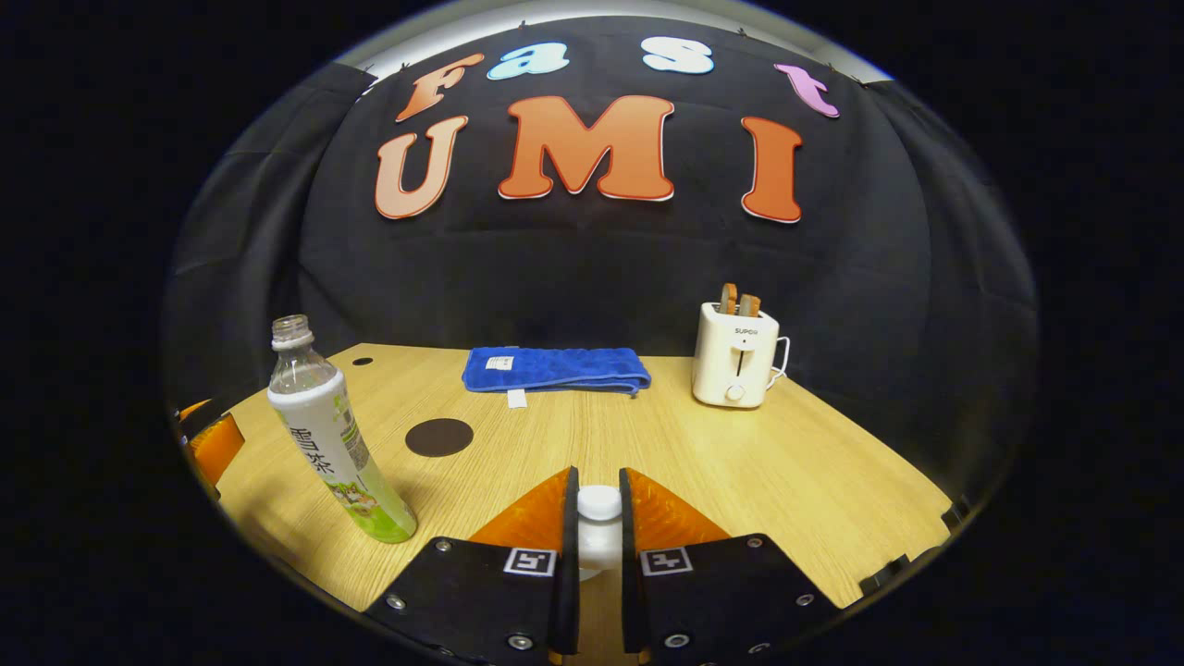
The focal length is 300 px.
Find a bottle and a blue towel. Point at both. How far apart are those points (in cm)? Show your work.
Bottle: at (598, 498), depth: about 11.5 cm
Blue towel: at (524, 368), depth: about 54.5 cm
Offset across the image: about 13.1 cm
Depth offset = 54.5 - 11.5 = 43.0 cm
Straight-line distance = sqrt(offset across the image^2 + depth offset^2) = sqrt(13.1^2 + 43.0^2) = 45.0 cm
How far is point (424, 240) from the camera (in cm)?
59.0
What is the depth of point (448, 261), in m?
0.610
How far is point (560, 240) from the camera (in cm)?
59.1
